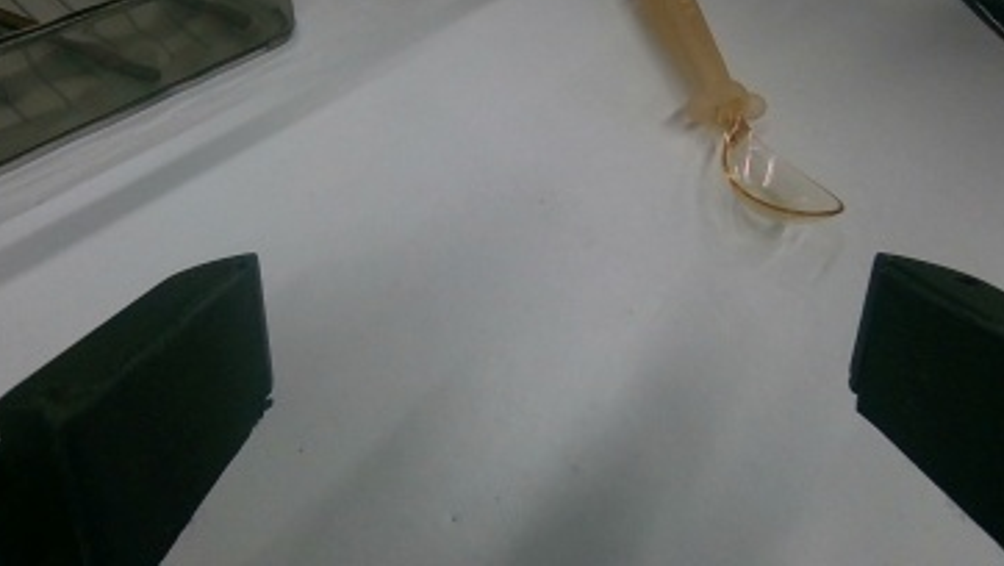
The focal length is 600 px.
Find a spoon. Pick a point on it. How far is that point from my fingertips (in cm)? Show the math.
Where the fingertips would meet: at (556, 273), depth ≈ 11.4 cm
Spoon: at (775, 187), depth ≈ 18.7 cm
Forward = object depth - fingertip depth = 18.7 - 11.4 = 7.3 cm
Right of the fingertips ≈ 7.4 cm
Down from the fingertips ≈ -2.2 cm
Straight-line distance = √(forward² + right² + down²) = √(7.3² + 7.4² + (-2.2)²) = 10.6 cm
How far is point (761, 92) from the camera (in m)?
0.215
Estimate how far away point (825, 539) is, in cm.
12.7
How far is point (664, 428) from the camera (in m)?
0.137
